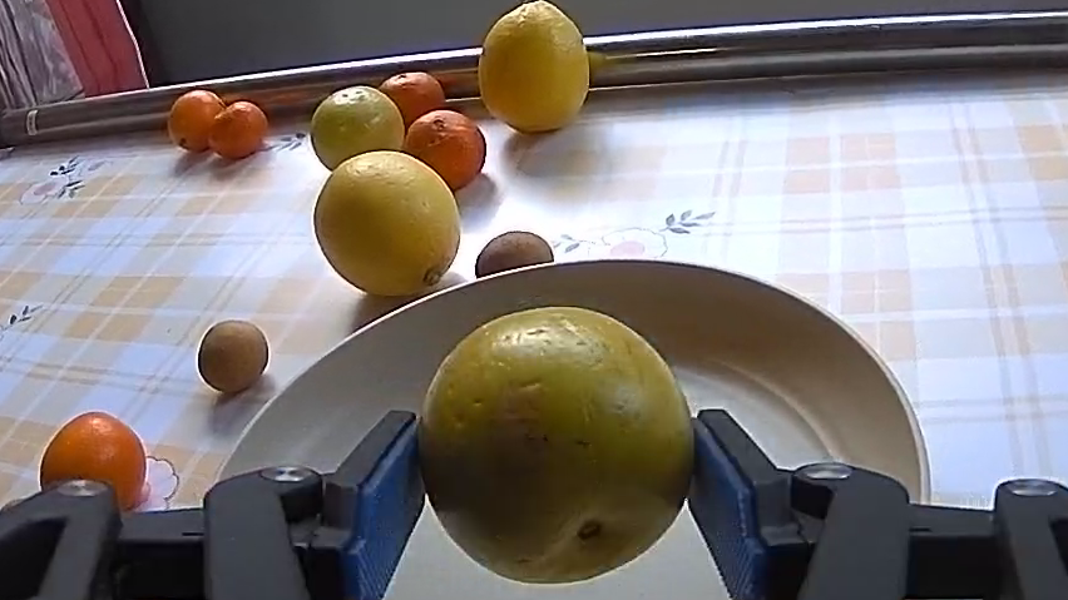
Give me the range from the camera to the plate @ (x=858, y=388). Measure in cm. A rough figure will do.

Depth: 25 cm.

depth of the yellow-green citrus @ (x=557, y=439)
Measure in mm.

116 mm.

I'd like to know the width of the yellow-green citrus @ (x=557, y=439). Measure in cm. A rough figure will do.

It's about 4 cm across.

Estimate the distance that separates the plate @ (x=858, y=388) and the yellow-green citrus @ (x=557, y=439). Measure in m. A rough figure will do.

0.16 m or so.

